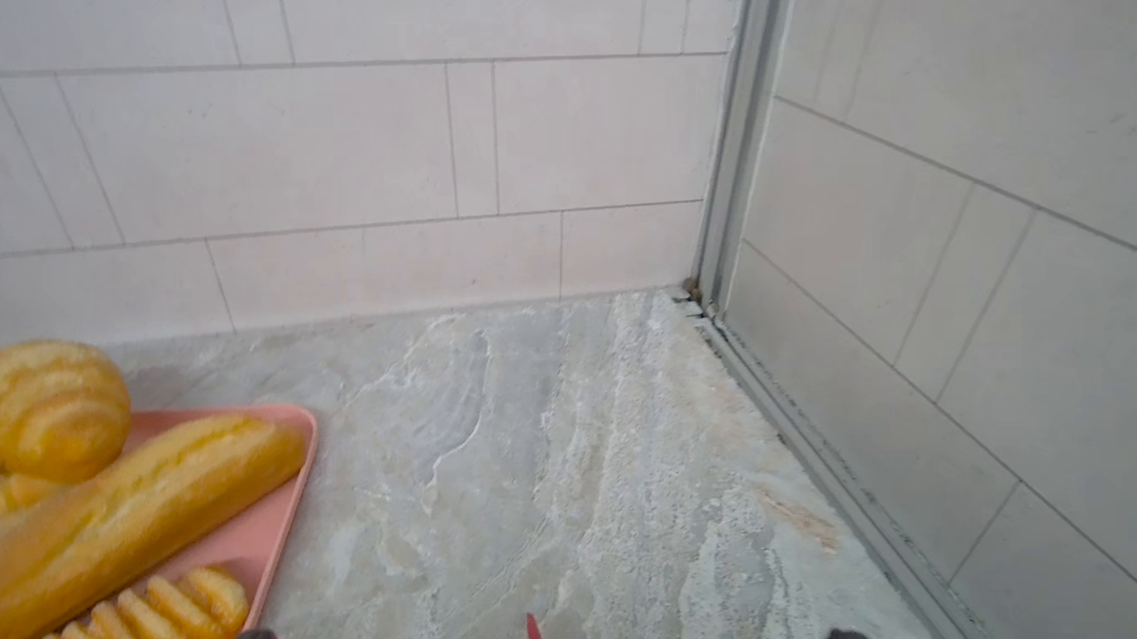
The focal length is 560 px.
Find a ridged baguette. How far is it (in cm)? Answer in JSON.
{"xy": [23, 579], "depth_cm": 24.8}
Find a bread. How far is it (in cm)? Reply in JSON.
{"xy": [40, 399], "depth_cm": 27.5}
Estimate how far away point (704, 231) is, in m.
0.542
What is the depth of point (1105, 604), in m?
0.263
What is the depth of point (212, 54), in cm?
39.6
